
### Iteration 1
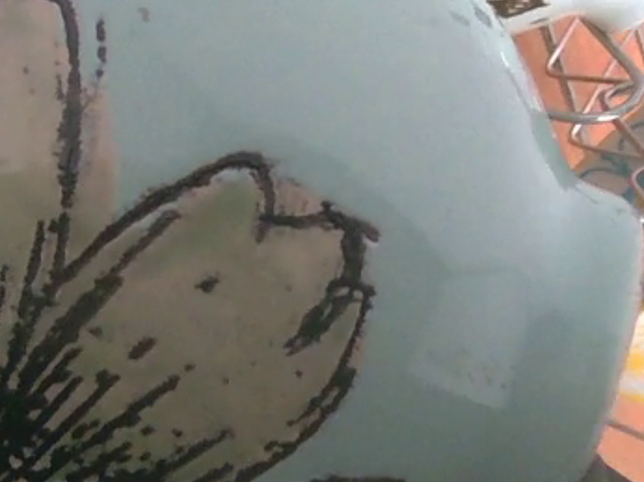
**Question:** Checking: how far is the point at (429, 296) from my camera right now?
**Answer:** ~6.8 cm


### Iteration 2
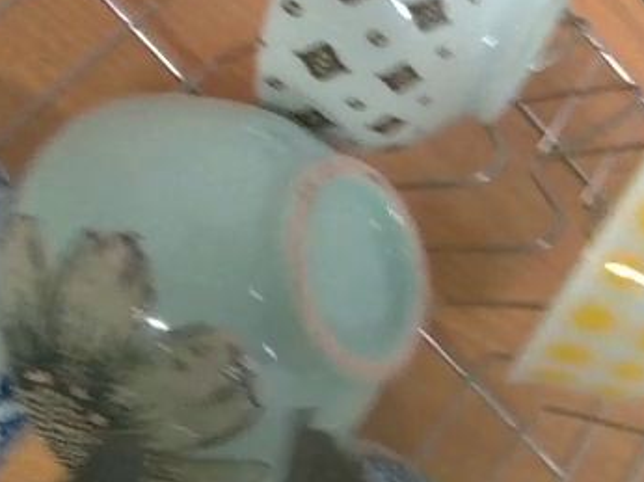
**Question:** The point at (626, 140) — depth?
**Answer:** ~38.8 cm

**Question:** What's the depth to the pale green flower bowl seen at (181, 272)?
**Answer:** ~15.8 cm

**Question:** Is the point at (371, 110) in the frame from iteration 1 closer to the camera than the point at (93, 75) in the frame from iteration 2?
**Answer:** yes

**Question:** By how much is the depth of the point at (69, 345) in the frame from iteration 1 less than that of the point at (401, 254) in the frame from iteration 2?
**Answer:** 13.4 cm

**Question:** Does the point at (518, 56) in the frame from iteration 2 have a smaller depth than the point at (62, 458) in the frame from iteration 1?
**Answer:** no

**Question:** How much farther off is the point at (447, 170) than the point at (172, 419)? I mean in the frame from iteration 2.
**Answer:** ~17.0 cm

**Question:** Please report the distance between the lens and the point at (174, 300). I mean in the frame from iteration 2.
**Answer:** ~15.7 cm

